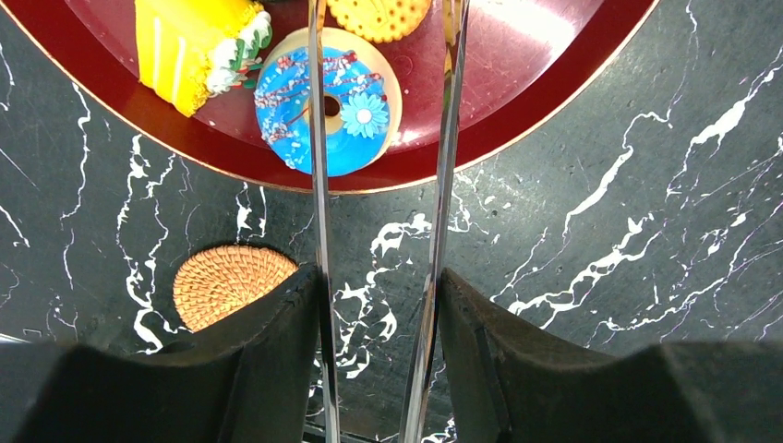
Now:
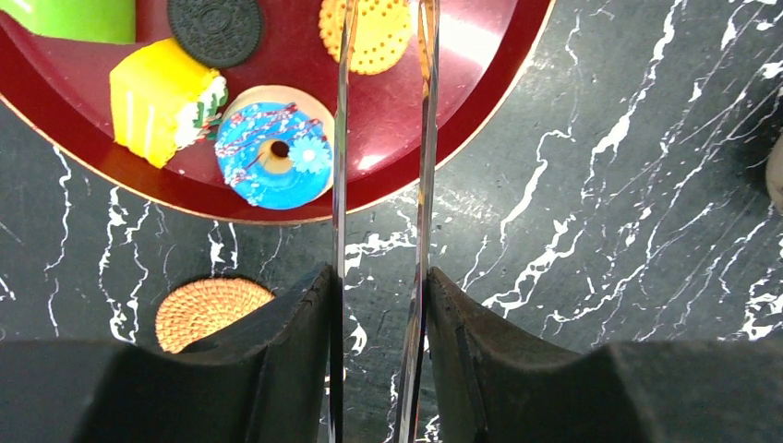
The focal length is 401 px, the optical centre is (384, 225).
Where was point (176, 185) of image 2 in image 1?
[205, 139]
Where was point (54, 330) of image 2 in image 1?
[68, 283]
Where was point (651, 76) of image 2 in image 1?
out of view
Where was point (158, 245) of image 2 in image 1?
[181, 204]
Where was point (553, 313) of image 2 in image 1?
[607, 320]
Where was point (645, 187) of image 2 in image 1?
[746, 190]
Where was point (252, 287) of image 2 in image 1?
[279, 259]
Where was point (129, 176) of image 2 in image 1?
[153, 124]
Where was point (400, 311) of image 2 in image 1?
hidden
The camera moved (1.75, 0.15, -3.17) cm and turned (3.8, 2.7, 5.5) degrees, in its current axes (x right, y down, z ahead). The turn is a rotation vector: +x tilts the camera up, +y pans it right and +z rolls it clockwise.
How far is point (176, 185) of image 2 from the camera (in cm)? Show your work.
In image 1: (205, 139)
Lens distortion: small
Without the rotation = (205, 139) rotated by (-3.8, -2.7, -5.5) degrees = (178, 183)
Disparity in x = 178 − 176 = 2 px, too small to triangulate
Estimated depth ≈ 23.8 cm
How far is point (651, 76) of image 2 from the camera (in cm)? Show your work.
In image 1: out of view, so can't triangulate
Estimated depth ≈ 24.0 cm
